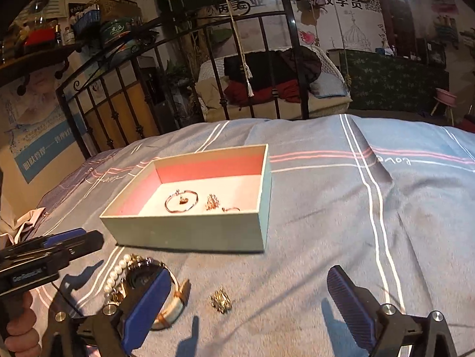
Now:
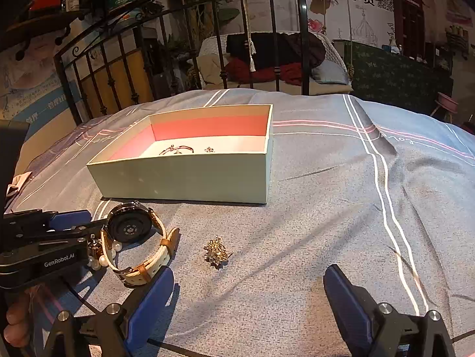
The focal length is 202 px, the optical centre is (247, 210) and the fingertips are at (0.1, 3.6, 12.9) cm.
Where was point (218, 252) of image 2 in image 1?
[222, 300]
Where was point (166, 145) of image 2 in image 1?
[171, 189]
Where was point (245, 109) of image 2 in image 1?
[242, 151]
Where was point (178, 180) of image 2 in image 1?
[185, 234]
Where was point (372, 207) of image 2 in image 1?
[364, 245]
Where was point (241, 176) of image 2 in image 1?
[239, 232]
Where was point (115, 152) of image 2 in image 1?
[125, 200]
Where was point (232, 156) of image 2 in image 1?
[229, 217]
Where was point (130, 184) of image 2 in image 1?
[142, 235]
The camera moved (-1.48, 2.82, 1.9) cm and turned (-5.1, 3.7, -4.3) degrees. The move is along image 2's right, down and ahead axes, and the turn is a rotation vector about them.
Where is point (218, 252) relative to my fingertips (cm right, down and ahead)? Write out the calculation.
Same point in image 1: (222, 300)
Lens distortion: too large to triangulate
Depth by eye ≈ 13.0 cm
Right of the camera = (x - centre x) · depth / focal length = (218 - 247) · 13.0 / 202 = -1.9 cm
Down from the camera = (y - centre y) · depth / focal length = (252 - 210) · 13.0 / 202 = 2.7 cm
From the fingertips = (right, down, depth) - fingertips = (-1.9, 2.7, 13.0) - (0.1, 3.6, 12.9) = (-2.0, -0.9, 0.1) cm
Between the fingers? maybe
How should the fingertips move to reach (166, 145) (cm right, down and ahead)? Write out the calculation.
Same point in image 1: (171, 189)
Lens distortion: too large to triangulate
Depth by eye ≈ 28.5 cm
Right of the camera ≈ -12.7 cm
Down from the camera ≈ -10.1 cm
From the fingertips = (right, down, depth) - fingertips = (-12.7, -10.1, 28.5) - (0.1, 3.6, 12.9) = (-12.8, -13.7, 15.6) cm
Between the fingers? no
